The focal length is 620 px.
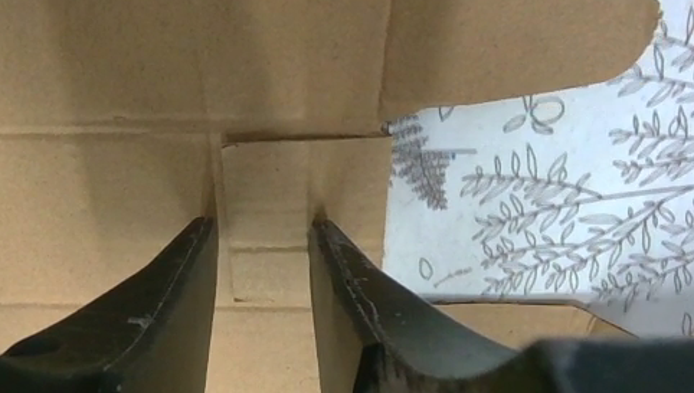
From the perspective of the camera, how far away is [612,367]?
0.117 ft

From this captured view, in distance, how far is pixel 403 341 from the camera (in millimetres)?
80

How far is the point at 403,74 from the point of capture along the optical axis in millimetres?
135

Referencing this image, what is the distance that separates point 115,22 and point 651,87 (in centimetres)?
11.6

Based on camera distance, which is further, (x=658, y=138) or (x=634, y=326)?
(x=634, y=326)

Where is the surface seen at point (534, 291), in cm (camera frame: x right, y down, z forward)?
(4.7, 2.4, 16.9)

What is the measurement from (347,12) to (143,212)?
6.7 cm

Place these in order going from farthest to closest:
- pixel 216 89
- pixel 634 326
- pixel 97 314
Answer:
pixel 634 326
pixel 216 89
pixel 97 314

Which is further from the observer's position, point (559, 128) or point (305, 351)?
point (305, 351)

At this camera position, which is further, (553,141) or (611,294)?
(611,294)

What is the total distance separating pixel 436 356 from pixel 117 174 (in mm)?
95

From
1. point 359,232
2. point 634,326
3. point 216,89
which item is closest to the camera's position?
point 216,89

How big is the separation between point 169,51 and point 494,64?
69 millimetres

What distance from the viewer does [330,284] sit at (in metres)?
0.109

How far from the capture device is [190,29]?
0.411 feet

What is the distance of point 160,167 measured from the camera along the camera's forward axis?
5.54 inches

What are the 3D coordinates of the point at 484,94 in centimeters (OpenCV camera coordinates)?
(2.9, -2.3, 14.0)

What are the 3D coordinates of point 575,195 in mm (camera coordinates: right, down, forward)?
(53, -1, 155)

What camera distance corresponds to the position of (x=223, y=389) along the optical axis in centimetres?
17.6

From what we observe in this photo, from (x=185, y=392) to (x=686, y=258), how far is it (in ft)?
0.430

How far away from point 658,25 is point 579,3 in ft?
0.060

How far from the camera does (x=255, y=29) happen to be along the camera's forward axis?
12.7cm

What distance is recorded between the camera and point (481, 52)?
0.135m
